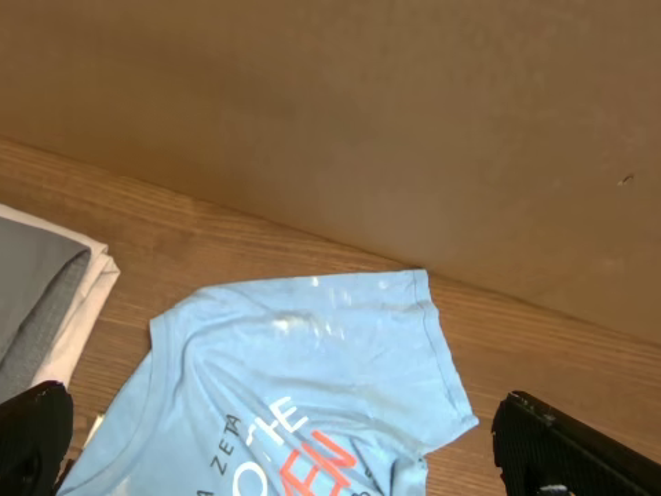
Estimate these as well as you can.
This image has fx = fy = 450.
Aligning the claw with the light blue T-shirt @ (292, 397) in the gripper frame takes 5 millimeters right and 254 millimeters down.
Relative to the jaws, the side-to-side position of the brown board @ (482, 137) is 151 millimeters right.
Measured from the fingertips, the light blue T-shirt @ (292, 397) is 365 millimeters away.
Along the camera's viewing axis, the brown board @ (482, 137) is 345 millimeters out.
